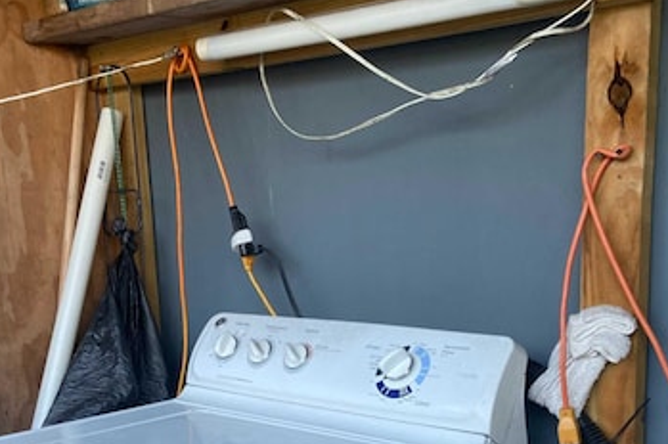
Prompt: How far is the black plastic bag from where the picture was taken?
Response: About 2.21 metres.

